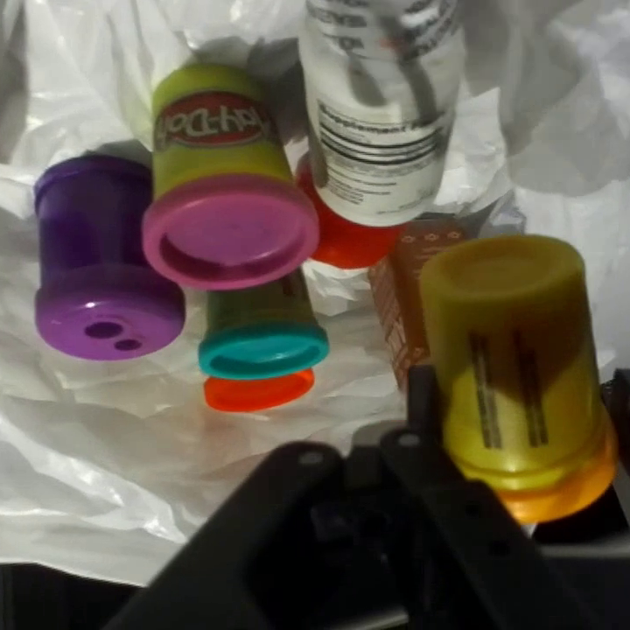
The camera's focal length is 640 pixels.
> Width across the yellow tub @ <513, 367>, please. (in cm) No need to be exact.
About 4 cm, judging by the image.
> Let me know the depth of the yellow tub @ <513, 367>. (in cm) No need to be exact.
It's 14 cm away.
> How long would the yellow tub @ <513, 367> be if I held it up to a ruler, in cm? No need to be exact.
About 7 cm, I think.
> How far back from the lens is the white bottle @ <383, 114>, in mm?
Close to 173 mm.
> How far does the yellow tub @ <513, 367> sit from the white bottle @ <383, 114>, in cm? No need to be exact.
Around 8 cm, point to point.
